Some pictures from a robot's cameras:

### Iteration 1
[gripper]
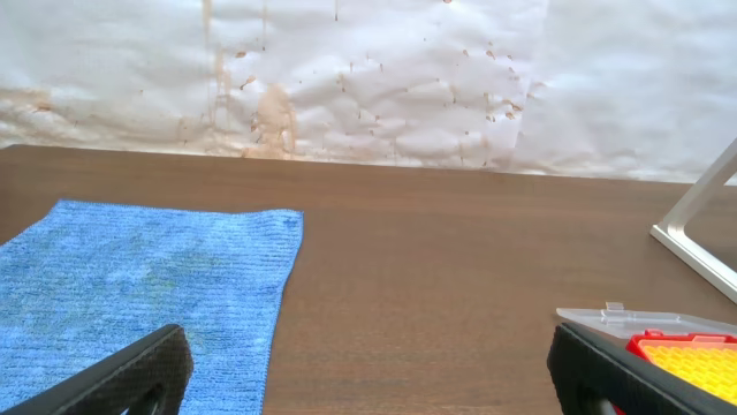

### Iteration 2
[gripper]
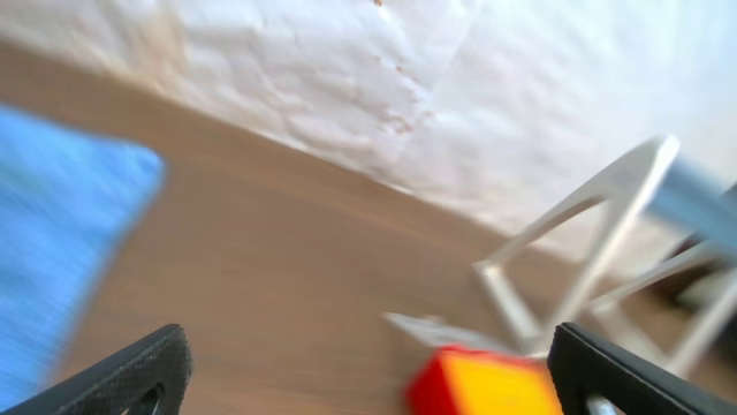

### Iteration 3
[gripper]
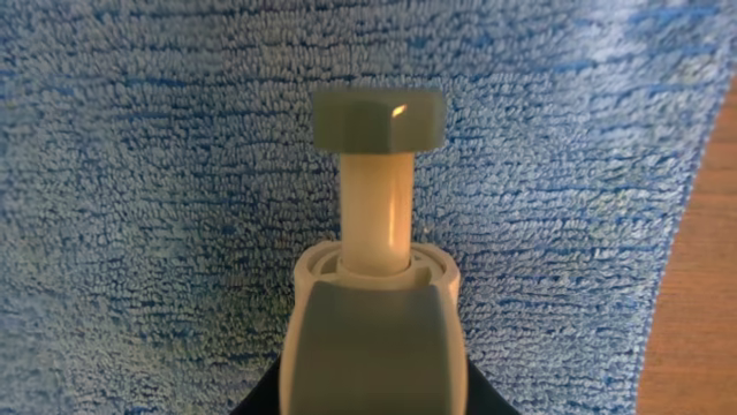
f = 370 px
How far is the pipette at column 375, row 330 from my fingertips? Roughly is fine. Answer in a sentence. Distance is 0.03 m.
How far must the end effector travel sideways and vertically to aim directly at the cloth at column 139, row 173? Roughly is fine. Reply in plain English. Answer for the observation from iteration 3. Needs 0.06 m to the left and 0.04 m up to point at the cloth at column 139, row 173.
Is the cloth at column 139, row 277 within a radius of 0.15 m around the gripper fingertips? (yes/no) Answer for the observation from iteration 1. no
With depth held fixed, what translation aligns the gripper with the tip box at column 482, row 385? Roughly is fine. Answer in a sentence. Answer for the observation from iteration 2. You'd go 0.09 m to the right and 0.18 m down.
